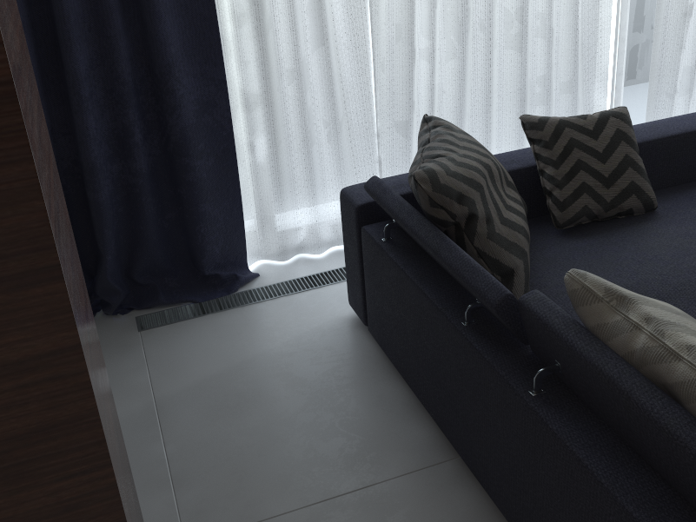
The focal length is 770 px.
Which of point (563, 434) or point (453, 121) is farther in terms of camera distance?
point (453, 121)

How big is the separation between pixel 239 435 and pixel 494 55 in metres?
1.87

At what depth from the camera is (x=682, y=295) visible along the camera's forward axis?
219cm

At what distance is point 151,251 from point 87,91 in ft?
2.20

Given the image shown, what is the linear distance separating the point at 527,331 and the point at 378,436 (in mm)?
682

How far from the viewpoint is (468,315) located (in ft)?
6.29

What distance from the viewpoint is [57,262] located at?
1.12 metres

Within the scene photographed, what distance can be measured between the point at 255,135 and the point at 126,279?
2.47ft

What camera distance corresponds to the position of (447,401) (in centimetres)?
210

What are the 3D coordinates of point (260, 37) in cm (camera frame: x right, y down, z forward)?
(-32, -81, 274)

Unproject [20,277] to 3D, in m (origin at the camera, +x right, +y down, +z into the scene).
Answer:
(-0.48, 0.02, 1.11)

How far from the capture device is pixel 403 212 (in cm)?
218

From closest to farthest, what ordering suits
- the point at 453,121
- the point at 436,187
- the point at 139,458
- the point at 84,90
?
the point at 436,187, the point at 139,458, the point at 84,90, the point at 453,121

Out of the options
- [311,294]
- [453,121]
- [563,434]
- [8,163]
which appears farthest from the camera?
[453,121]

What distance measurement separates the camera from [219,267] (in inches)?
121

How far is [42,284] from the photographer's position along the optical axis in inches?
44.4

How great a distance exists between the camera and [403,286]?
2220mm

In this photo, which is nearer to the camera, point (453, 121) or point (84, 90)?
point (84, 90)

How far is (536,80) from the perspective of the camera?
3294 millimetres

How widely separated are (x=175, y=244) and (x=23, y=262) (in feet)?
6.29

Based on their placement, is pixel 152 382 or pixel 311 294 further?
pixel 311 294

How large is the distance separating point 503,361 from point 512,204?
2.13ft

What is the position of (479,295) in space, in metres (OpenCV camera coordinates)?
(0.30, 0.08, 1.80)
